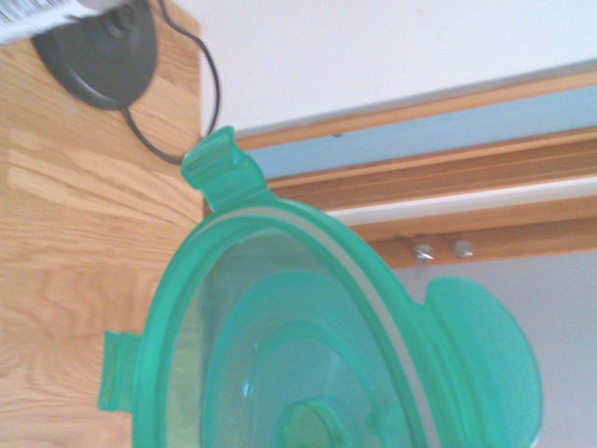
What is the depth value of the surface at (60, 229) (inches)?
17.0
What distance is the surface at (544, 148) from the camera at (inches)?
59.4
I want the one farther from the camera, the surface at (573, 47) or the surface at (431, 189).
surface at (431, 189)
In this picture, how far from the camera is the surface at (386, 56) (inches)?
28.9
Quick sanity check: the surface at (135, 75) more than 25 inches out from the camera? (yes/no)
No
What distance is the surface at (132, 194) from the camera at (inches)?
20.2
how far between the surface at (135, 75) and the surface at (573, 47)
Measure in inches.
21.4
